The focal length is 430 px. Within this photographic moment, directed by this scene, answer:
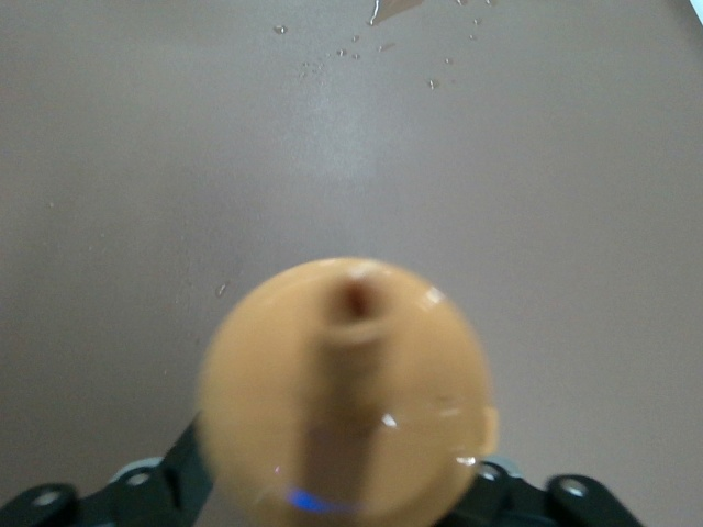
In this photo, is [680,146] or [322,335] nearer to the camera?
[322,335]

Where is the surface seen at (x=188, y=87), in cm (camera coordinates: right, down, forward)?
(-12.2, -13.1, 31.1)

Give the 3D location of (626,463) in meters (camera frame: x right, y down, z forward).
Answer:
(0.146, 0.107, 0.226)

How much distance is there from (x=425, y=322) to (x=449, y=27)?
0.278 meters

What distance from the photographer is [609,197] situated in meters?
0.304

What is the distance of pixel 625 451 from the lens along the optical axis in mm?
229

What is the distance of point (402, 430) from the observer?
0.462ft

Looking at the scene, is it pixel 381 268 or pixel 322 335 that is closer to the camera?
pixel 322 335

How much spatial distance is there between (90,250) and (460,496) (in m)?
0.244

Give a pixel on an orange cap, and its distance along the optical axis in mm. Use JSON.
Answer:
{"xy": [346, 384], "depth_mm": 150}

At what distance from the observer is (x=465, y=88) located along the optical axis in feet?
1.109

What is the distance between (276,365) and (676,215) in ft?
1.015

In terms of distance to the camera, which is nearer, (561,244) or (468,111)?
(561,244)

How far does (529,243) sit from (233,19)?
0.964 ft

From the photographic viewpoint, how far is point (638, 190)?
310mm

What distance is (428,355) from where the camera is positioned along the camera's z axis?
0.181m

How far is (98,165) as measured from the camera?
27.6 centimetres

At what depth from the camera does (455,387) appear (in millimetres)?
233
